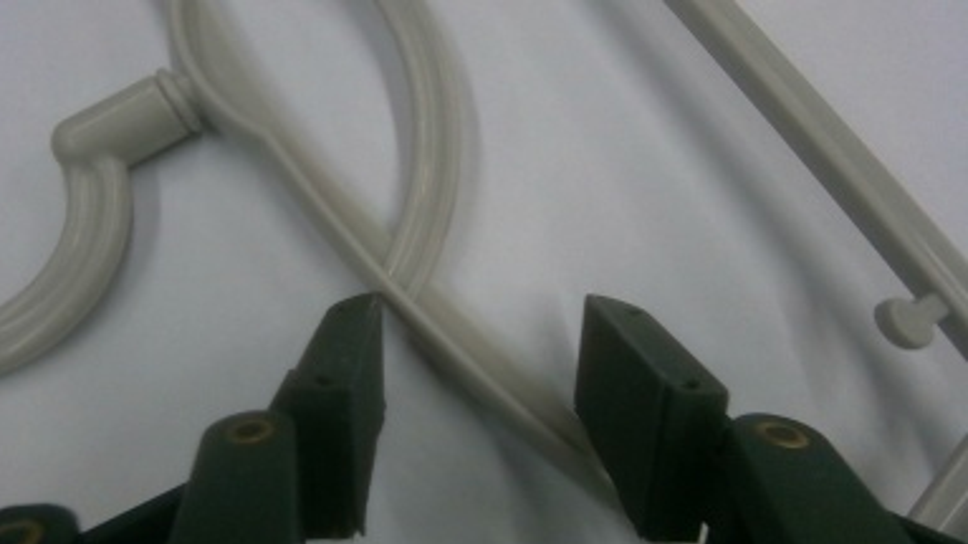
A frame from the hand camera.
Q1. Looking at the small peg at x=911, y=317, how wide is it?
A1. approx. 13 mm

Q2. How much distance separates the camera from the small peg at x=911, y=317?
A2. approx. 115 mm

